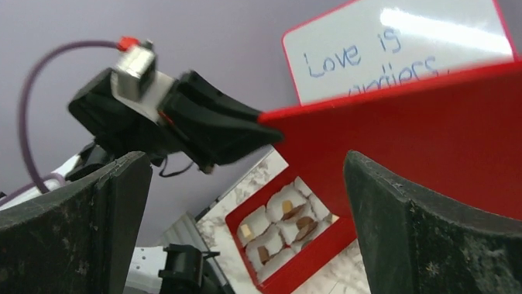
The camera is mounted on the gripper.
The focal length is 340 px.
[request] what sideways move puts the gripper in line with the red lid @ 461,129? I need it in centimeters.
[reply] 16.8 to the right
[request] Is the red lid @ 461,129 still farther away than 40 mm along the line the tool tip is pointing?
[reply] Yep
